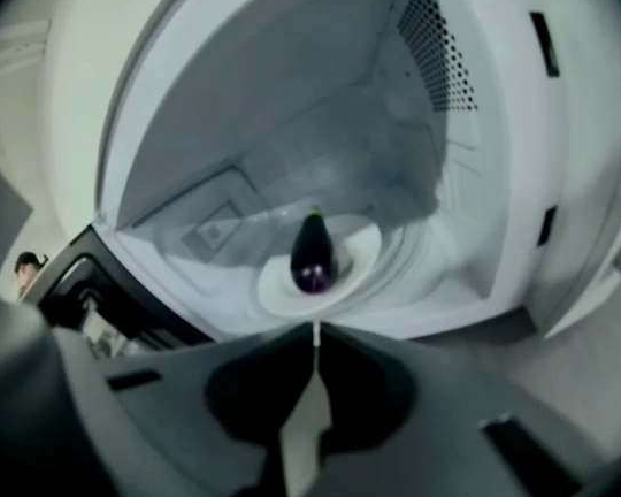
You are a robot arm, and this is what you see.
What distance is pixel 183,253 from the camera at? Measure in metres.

Somewhere near 0.208 m.

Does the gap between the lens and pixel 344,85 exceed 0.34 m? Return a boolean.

False

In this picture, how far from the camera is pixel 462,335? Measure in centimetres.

About 10.5 cm.

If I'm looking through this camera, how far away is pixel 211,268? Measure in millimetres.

241 mm.

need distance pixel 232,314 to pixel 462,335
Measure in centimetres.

Close to 24.8 cm.

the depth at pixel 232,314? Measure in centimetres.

Maybe 21.0 cm.

